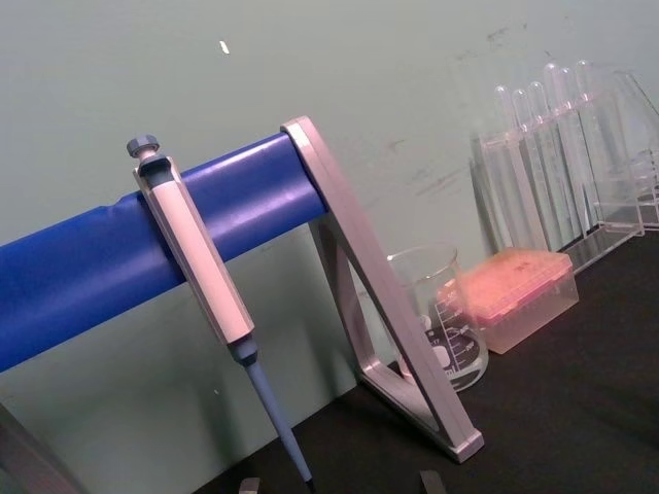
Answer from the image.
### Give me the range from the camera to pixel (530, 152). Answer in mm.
550

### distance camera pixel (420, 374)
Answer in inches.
12.5

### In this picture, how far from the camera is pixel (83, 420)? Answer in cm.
37.8

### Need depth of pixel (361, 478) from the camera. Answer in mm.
352

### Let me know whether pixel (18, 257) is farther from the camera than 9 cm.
Yes.

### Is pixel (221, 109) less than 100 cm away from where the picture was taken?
Yes.

